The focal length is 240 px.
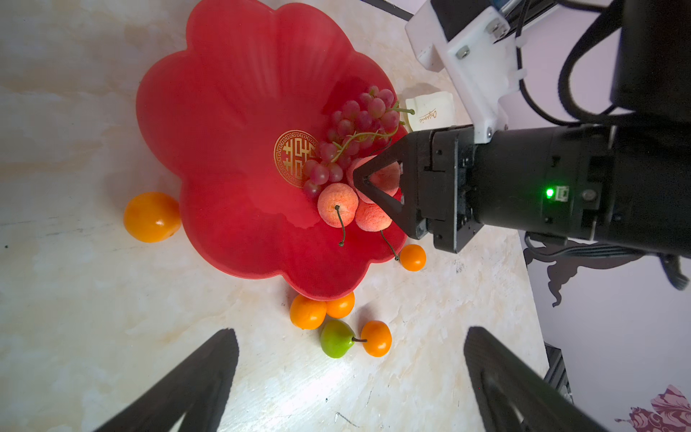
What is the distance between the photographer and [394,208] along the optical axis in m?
0.179

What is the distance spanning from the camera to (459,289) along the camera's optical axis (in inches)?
15.37

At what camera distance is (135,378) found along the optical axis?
162 mm

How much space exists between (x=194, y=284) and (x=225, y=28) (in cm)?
18.7

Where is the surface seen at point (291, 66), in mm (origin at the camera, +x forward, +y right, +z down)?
(248, -59, -134)

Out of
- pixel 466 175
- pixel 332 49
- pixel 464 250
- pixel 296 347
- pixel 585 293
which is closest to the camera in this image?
pixel 466 175

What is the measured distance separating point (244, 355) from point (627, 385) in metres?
0.779

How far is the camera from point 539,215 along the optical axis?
126 millimetres

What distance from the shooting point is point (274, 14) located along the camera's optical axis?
0.211 metres

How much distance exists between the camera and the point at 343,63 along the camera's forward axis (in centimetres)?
26.6

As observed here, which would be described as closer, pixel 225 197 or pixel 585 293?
pixel 225 197

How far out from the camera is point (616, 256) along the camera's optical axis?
0.492 metres

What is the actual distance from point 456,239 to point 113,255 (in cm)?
22.5

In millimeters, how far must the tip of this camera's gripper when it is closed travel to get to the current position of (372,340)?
179

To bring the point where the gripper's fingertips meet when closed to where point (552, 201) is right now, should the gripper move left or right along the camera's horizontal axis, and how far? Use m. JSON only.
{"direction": "right", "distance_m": 0.102}

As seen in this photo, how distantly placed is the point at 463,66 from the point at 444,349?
1.131 feet

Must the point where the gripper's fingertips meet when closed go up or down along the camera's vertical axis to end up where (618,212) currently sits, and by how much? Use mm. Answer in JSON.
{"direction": "up", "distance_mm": 48}

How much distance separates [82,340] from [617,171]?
0.989 ft

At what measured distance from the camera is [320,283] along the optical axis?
202 millimetres

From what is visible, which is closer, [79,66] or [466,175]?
[466,175]

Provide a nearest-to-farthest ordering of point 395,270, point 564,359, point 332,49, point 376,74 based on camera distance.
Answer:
point 332,49
point 376,74
point 395,270
point 564,359

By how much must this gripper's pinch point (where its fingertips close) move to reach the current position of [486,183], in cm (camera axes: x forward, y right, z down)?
(4.5, 8.0, -6.3)

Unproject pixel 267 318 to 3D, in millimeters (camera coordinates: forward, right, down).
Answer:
(217, -73, 94)

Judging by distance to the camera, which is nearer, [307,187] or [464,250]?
[307,187]

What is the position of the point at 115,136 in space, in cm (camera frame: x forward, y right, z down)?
(17.5, -17.0, -4.7)

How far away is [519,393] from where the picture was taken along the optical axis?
0.066 m

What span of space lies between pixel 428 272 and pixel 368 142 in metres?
0.207
